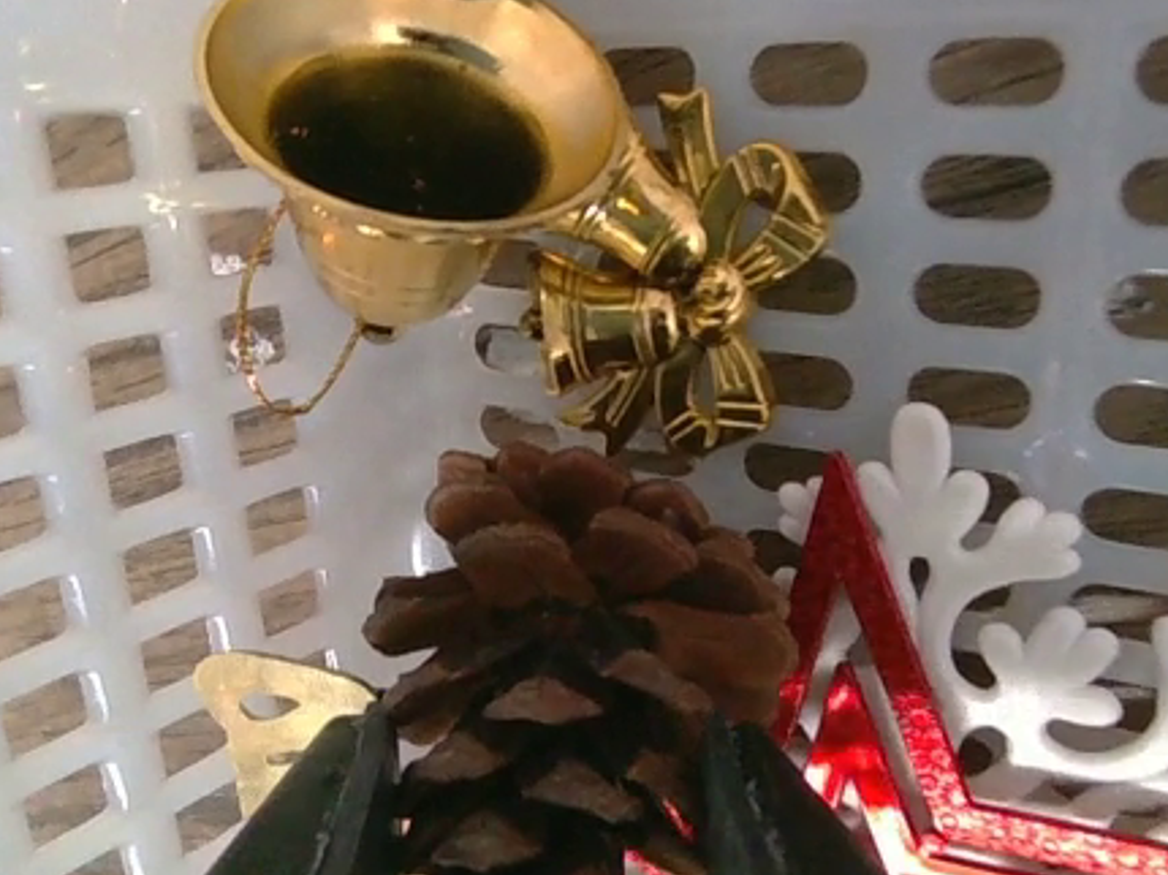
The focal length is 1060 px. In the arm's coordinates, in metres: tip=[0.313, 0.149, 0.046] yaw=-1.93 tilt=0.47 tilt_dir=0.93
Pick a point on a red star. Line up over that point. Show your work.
Red star: pixel (952, 802)
Going straight down, the gripper lands at: (596, 787)
Gap right in the image ≈ 0.028 m
Gap up in the image ≈ -0.007 m
Image right, in the arm's axes = (cos(yaw), sin(yaw)) = (cos(-1.93), sin(-1.93)) = (-0.352, -0.936)
Image up, in the arm's axes = (-sin(yaw), cos(yaw)) = (0.936, -0.352)
Move = gap right * image right + gap up * image up = 0.028 * (-0.352, -0.936) + (-0.007) * (0.936, -0.352) = (-0.016, -0.024) m
Goal = tip + move = (0.313, 0.149) + (-0.016, -0.024) = (0.297, 0.125) m
Distance to move = sqrt((-0.016)^2 + (-0.024)^2) = 0.029 m
Lined up already (within 0.02 m)? 0.029 >= 0.02, so no
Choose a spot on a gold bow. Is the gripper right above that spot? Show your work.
Gold bow: pixel (680, 311)
Going straight down, the gripper lands at: (596, 787)
Gap right in the image ≈ -0.002 m
Gap up in the image ≈ 0.039 m
Image right, in the arm's axes = (cos(yaw), sin(yaw)) = (cos(-1.93), sin(-1.93)) = (-0.352, -0.936)
Image up, in the arm's axes = (-sin(yaw), cos(yaw)) = (0.936, -0.352)
Move = gap right * image right + gap up * image up = -0.002 * (-0.352, -0.936) + 0.039 * (0.936, -0.352) = (0.037, -0.012) m
Goal = tip + move = (0.313, 0.149) + (0.037, -0.012) = (0.350, 0.137) m
Distance to move = sqrt(0.037^2 + (-0.012)^2) = 0.039 m
Lined up (within 0.02 m)? 0.039 >= 0.02, so no
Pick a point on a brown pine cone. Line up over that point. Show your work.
Brown pine cone: pixel (563, 688)
Going straight down, the gripper lands at: (596, 787)
Gap right in the image ≈ -0.003 m
Gap up in the image ≈ 0.010 m
Image right, in the arm's axes = (cos(yaw), sin(yaw)) = (cos(-1.93), sin(-1.93)) = (-0.352, -0.936)
Image up, in the arm's axes = (-sin(yaw), cos(yaw)) = (0.936, -0.352)
Move = gap right * image right + gap up * image up = -0.003 * (-0.352, -0.936) + 0.010 * (0.936, -0.352) = (0.010, -0.001) m
Goal = tip + move = (0.313, 0.149) + (0.010, -0.001) = (0.323, 0.148) m
Distance to move = sqrt(0.010^2 + (-0.001)^2) = 0.010 m
Lined up already (within 0.02 m)? 0.010 < 0.02, so yes
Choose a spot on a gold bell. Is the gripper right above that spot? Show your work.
Gold bell: pixel (414, 134)
Going straight down, the gripper lands at: (596, 787)
Gap right in the image ≈ -0.024 m
Gap up in the image ≈ 0.055 m
Image right, in the arm's axes = (cos(yaw), sin(yaw)) = (cos(-1.93), sin(-1.93)) = (-0.352, -0.936)
Image up, in the arm's axes = (-sin(yaw), cos(yaw)) = (0.936, -0.352)
Move = gap right * image right + gap up * image up = -0.024 * (-0.352, -0.936) + 0.055 * (0.936, -0.352) = (0.060, 0.003) m
Goal = tip + move = (0.313, 0.149) + (0.060, 0.003) = (0.373, 0.152) m
Distance to move = sqrt(0.060^2 + 0.003^2) = 0.060 m
Lined up (within 0.02 m)? 0.060 >= 0.02, so no
